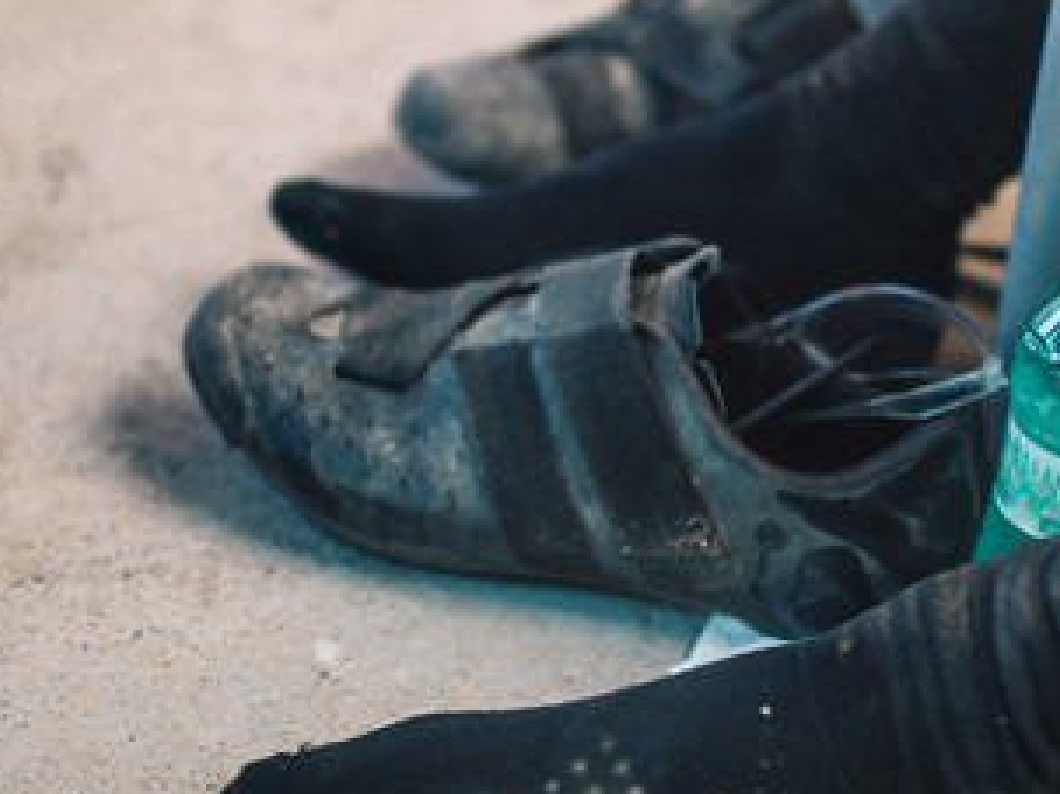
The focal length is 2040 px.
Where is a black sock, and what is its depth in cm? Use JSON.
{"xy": [711, 792], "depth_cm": 64.9}
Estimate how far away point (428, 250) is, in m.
0.915
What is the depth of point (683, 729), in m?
0.660
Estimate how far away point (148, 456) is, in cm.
86.5
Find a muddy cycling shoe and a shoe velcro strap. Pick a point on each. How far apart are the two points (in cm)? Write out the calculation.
Muddy cycling shoe: pixel (613, 424), depth ~ 73.3 cm
Shoe velcro strap: pixel (585, 435), depth ~ 73.8 cm
Gap in the image plane ~ 1.1 cm
Depth gap = 73.8 - 73.3 = 0.5 cm
Distance = sqrt(gap in the image plane**2 + depth gap**2) = sqrt(1.1**2 + 0.5**2) = 1.2 cm
